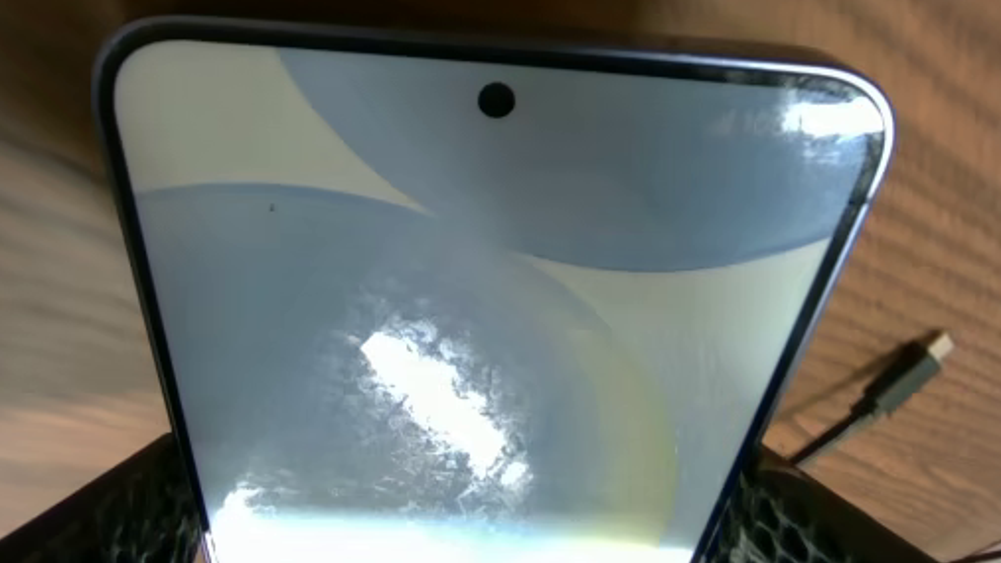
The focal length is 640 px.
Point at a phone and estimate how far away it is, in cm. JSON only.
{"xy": [490, 243], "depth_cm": 6.6}
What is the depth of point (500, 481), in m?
0.085
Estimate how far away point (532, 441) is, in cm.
8.1
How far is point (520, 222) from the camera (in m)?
0.064
